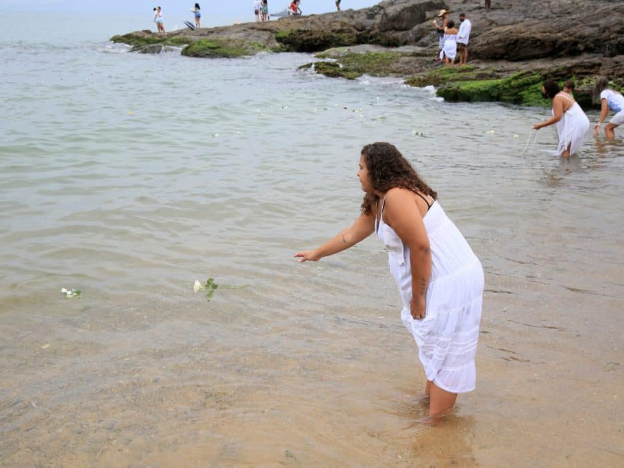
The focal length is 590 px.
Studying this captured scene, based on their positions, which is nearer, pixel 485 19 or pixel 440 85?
pixel 440 85

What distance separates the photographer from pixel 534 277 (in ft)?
18.7

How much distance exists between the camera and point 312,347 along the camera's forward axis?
4544 millimetres

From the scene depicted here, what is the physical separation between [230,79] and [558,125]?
1474cm

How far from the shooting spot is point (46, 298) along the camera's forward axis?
208 inches

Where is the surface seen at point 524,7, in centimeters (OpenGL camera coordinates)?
(1040, 1108, -2932)

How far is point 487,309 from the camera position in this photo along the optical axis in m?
5.13

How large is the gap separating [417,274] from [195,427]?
5.31 feet

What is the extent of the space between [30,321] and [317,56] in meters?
27.4

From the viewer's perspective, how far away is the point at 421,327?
3.46 m

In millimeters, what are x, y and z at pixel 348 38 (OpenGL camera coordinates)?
(2069, 10950, -33337)

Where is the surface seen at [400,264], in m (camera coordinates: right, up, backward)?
(0.52, -0.18, -3.51)

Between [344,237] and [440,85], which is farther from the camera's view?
[440,85]

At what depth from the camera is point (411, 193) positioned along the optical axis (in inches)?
132

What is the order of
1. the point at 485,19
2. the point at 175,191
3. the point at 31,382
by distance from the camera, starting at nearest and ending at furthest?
the point at 31,382, the point at 175,191, the point at 485,19

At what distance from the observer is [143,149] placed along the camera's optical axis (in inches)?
437

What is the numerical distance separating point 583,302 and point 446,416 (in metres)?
2.18

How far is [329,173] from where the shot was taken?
9743 millimetres

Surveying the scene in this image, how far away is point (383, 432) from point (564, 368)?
148cm

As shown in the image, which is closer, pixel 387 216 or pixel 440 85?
pixel 387 216

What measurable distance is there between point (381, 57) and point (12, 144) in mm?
18197

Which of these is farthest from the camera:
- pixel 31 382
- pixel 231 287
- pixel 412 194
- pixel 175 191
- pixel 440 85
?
pixel 440 85

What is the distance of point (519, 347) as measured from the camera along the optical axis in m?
4.51
